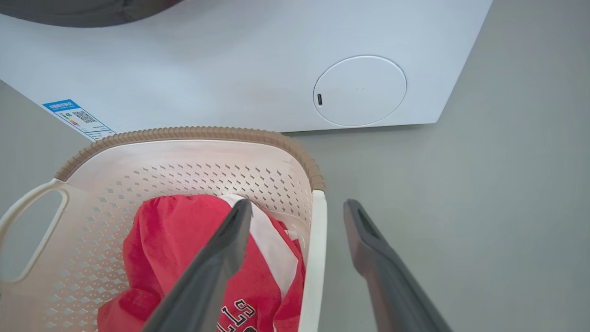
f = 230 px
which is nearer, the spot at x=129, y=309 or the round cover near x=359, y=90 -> The spot at x=129, y=309.
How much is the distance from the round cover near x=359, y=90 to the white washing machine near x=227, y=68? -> 17.0 centimeters.
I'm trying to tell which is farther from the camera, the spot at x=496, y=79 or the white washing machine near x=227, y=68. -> The spot at x=496, y=79.
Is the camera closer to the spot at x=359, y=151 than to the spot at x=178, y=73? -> No.
